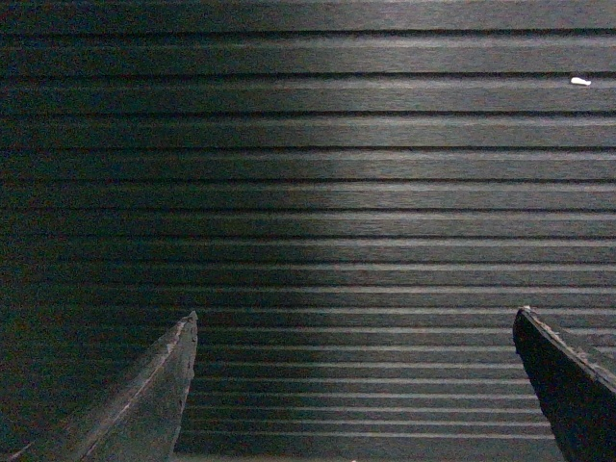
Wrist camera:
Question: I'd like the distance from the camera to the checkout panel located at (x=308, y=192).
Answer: ~275 mm

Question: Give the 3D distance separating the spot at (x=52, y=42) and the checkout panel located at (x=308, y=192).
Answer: ~180 mm

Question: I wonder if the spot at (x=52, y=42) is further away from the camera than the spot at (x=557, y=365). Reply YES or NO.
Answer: YES

